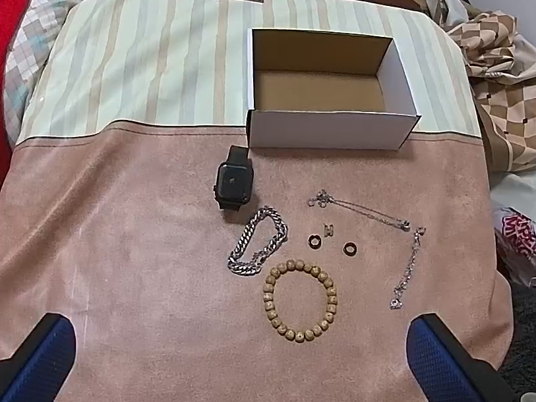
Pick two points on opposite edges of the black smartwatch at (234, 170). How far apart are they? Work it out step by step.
Real size ≈ 6.7 cm
Edges: (230, 210), (238, 145)
Size in pixels = √((238 - 230)² + (210 - 145)²) = 65 px
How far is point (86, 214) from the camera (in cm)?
40.8
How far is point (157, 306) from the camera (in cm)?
37.5
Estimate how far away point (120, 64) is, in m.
0.492
